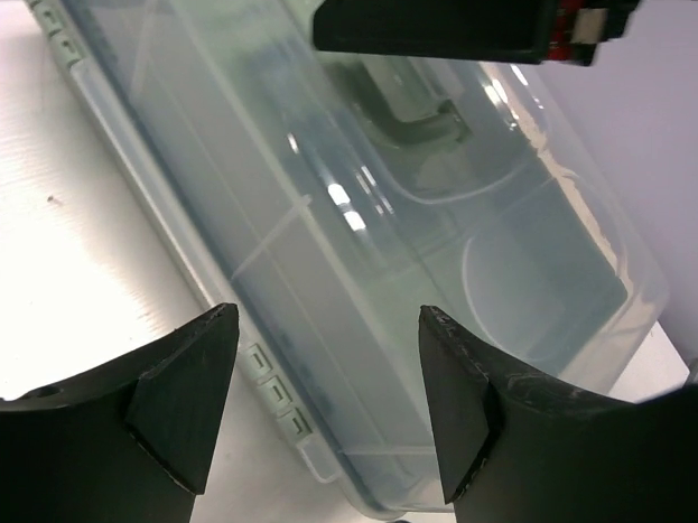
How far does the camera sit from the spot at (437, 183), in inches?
Its depth is about 7.5 inches.
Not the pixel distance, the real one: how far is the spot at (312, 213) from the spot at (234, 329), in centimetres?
Looks like 5.7 centimetres.
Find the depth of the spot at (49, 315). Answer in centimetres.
Close to 28.6 centimetres.
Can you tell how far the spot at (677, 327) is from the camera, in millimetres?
671 millimetres from the camera.
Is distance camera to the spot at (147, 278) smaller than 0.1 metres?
Nope.
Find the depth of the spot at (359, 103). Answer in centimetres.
Roughly 18.7 centimetres.
